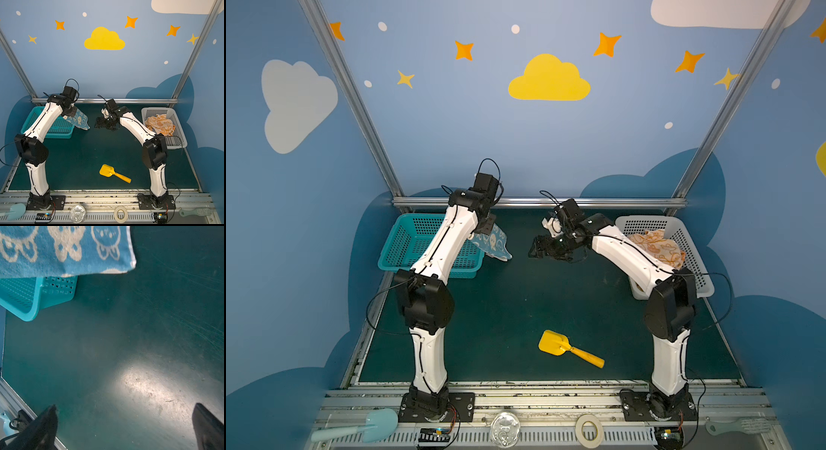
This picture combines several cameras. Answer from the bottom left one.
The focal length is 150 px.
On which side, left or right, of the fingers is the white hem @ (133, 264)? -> Right
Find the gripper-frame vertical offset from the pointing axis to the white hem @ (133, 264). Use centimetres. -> Up by 6.5 centimeters
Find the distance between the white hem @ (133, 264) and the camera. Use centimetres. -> 25.6 centimeters
